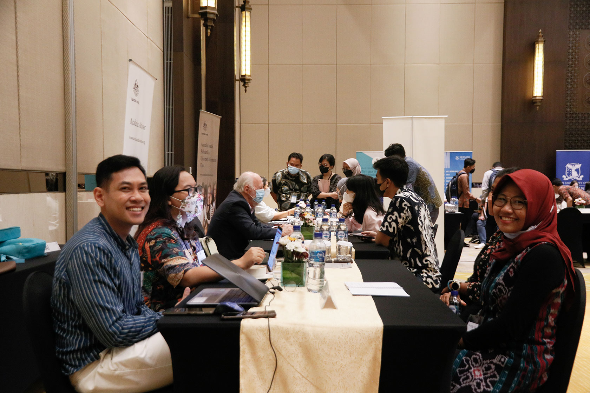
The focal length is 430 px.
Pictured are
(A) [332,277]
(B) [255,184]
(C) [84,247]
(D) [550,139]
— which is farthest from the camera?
(D) [550,139]

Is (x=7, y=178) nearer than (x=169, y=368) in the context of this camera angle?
No

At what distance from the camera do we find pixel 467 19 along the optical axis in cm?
927

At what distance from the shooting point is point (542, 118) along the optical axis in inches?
363

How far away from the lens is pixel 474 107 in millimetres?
9391

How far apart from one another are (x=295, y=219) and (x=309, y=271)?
7.52 feet

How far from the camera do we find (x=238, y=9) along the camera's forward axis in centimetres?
869

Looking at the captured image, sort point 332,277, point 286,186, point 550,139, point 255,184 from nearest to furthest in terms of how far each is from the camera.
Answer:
point 332,277, point 255,184, point 286,186, point 550,139

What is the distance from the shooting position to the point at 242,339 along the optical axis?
4.90ft

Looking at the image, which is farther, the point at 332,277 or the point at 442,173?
the point at 442,173

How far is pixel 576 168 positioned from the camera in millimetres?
9008

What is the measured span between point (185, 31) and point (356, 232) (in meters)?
3.48

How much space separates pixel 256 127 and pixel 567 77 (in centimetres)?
674

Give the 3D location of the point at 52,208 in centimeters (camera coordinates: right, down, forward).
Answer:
(-170, 8, 303)

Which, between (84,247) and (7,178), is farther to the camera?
(7,178)

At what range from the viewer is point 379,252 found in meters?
2.99

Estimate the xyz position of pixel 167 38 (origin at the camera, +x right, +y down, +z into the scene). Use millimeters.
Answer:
(-1587, -1976, 5395)

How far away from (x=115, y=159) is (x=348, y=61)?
8.40 metres

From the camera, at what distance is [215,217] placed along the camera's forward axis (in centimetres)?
361

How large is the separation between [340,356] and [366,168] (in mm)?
7383

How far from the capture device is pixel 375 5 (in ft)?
30.5

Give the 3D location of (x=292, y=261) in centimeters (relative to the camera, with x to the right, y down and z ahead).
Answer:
(-1, 30, 198)

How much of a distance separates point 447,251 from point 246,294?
64.0 inches
